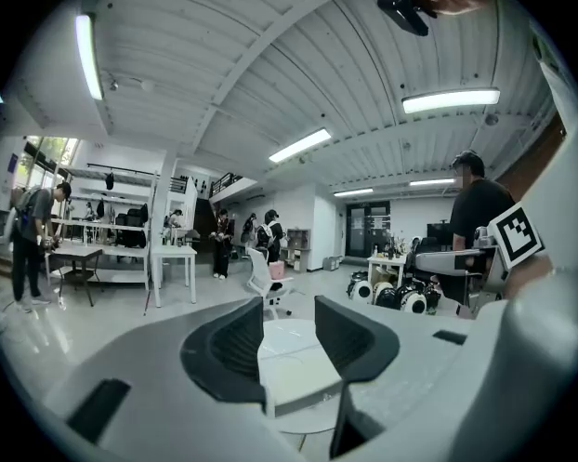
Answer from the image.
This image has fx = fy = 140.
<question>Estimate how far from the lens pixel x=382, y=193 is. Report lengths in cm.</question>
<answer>Its depth is about 480.2 centimeters.</answer>
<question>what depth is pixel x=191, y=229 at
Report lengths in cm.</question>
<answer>About 443.8 centimeters from the camera.</answer>
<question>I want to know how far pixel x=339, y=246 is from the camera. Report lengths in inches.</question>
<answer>Maybe 225.5 inches.</answer>
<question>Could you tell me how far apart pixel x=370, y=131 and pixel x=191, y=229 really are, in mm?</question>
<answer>About 5744 millimeters apart.</answer>
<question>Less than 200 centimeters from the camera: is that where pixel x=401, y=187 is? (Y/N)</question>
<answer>N</answer>
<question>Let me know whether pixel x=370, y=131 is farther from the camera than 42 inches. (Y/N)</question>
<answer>Y</answer>
